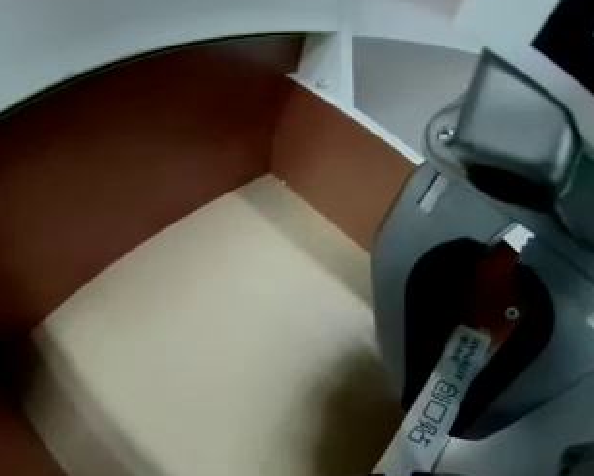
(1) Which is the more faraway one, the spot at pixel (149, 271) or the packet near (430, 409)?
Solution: The spot at pixel (149, 271).
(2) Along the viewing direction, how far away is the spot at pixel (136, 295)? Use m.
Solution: 0.215 m.
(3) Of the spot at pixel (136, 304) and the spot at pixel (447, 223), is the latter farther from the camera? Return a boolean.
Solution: False
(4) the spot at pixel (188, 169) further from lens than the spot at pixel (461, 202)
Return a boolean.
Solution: True
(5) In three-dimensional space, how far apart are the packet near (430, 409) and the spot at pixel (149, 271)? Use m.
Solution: 0.217 m.
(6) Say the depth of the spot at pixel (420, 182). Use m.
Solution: 0.119 m.
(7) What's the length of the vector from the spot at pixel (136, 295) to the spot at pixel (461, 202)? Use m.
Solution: 0.218 m.
